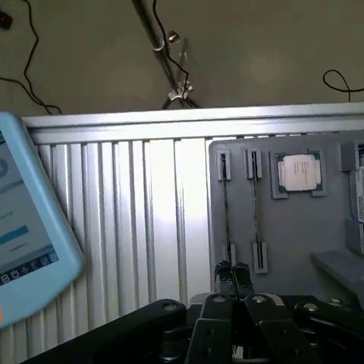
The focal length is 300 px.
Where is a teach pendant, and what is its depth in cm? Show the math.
Pixel: (10, 228)
Endpoints: (23, 125), (23, 318)
Size in the image = 318 - 125 = 193 px
Real size ≈ 22.2 cm
Depth = focal length · real size / size in the image = 300 · 22.2 / 193 = 34.5 cm
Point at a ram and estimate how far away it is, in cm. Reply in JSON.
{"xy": [226, 216], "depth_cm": 35.9}
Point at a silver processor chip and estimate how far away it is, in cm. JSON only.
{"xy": [298, 173], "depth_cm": 34.9}
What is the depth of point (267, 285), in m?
0.357
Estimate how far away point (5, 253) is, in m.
0.341
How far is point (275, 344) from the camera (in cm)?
7.8
